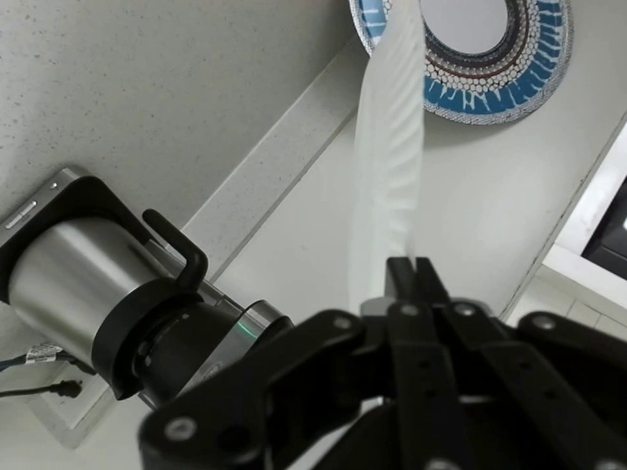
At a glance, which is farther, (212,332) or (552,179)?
(552,179)

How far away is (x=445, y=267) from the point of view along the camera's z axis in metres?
0.75

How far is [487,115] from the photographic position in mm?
807

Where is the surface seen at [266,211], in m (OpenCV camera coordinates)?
(-0.078, -0.040, 0.803)

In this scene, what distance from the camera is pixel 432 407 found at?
0.08 m

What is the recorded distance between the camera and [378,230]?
17.1 cm

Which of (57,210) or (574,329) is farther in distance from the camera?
(57,210)

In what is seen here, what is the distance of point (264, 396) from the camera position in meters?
0.09

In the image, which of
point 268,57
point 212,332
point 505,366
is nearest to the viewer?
point 505,366

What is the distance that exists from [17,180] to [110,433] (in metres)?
0.39

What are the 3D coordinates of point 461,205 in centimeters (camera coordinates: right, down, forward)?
(24.4, -4.8, 78.7)

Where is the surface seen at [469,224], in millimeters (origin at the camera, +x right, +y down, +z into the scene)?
(254, -16, 773)

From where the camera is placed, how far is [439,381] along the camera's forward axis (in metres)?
0.09

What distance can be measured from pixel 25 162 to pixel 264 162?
0.39m

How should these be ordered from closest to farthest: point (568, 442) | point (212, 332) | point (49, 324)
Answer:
point (568, 442) < point (212, 332) < point (49, 324)

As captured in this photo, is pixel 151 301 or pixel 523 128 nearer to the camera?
pixel 151 301

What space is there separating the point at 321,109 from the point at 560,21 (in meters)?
0.45

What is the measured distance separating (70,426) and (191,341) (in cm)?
36.1

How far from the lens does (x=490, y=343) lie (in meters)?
0.11

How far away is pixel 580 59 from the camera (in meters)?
0.86

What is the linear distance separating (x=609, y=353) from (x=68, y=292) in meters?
0.53

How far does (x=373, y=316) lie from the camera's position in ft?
0.43

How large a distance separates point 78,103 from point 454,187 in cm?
56.7
